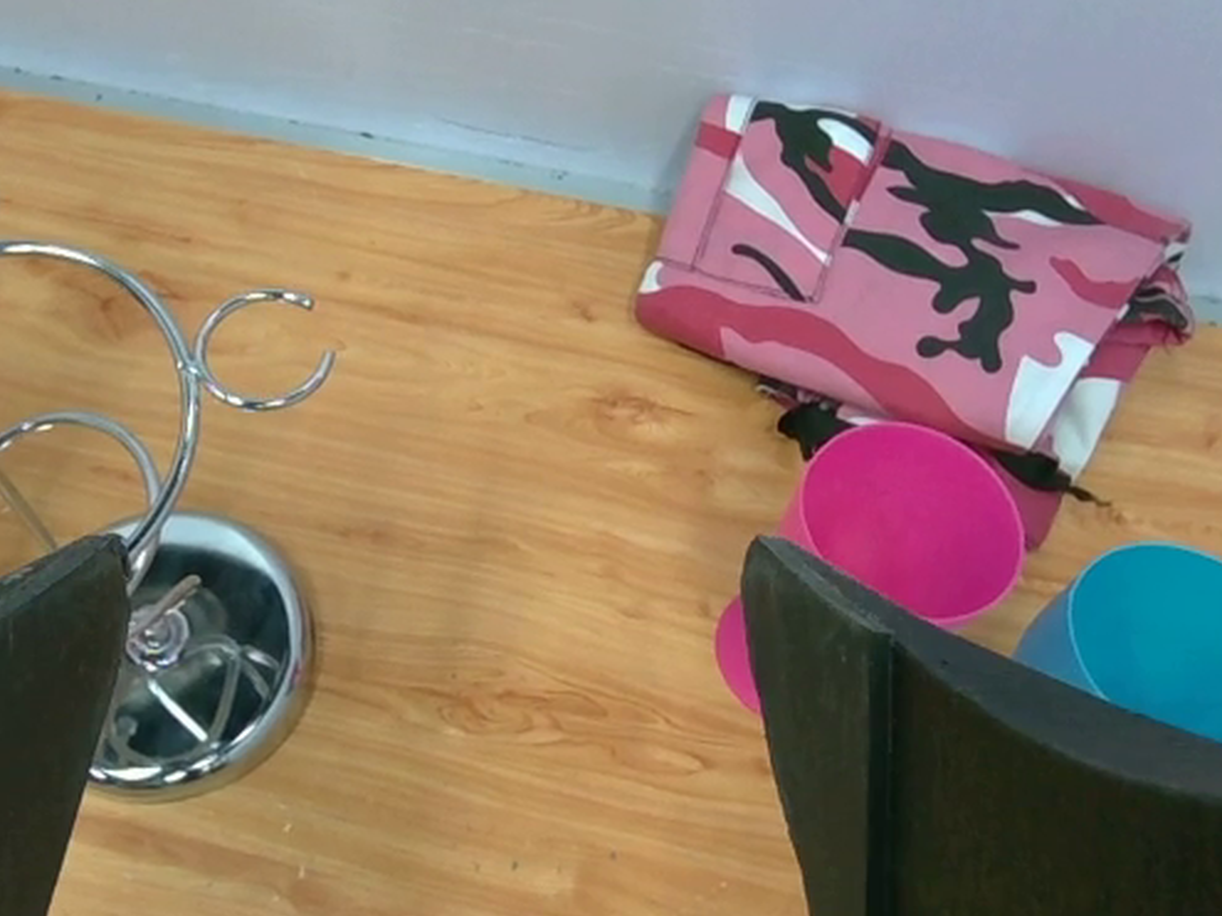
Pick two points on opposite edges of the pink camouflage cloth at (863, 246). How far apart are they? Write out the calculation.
Actual size: about 26.4 cm
Edges: (693, 151), (1120, 389)
Size in the image = sqrt((1120 - 693)^2 + (389 - 151)^2) = 489 px
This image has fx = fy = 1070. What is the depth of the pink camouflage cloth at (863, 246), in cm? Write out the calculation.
Depth = focal length * actual size / size in the image = 1070 * 26.4 / 489 = 57.8 cm
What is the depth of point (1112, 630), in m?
0.425
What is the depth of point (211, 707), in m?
0.500
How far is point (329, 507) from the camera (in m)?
0.578
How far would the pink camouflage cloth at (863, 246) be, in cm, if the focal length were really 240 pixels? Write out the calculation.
Depth = focal length * actual size / size in the image = 240 * 26.4 / 489 = 13.0 cm
